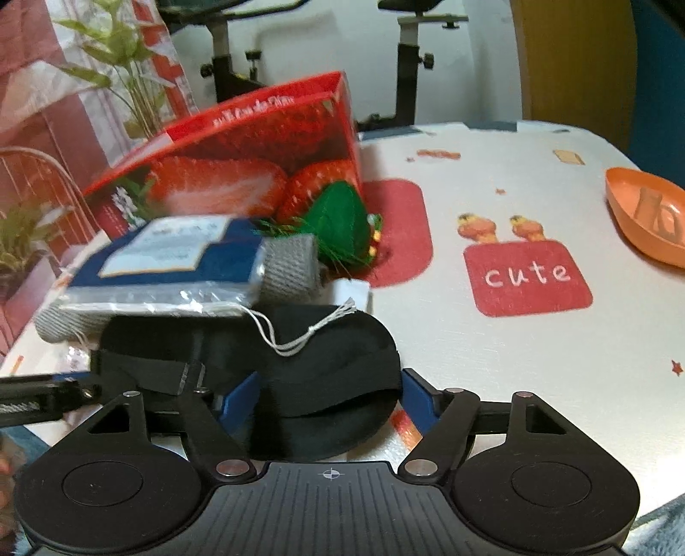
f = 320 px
Prompt: Answer this for the image: point x=436, y=40 closer to the camera than point x=391, y=228?
Response: No

Prompt: Camera-wise, point x=163, y=187 or point x=345, y=420, which is closer?
Response: Point x=345, y=420

Prompt: Tell me the distance between point x=436, y=40 and point x=345, y=420.
Response: Approximately 1272mm

Prompt: What's the range from the camera to point x=580, y=167?
Response: Approximately 289mm

Prompt: Find the depth of point x=522, y=255.
Response: Approximately 220mm

Prompt: Give me the depth of point x=391, y=484.
Response: Approximately 53mm

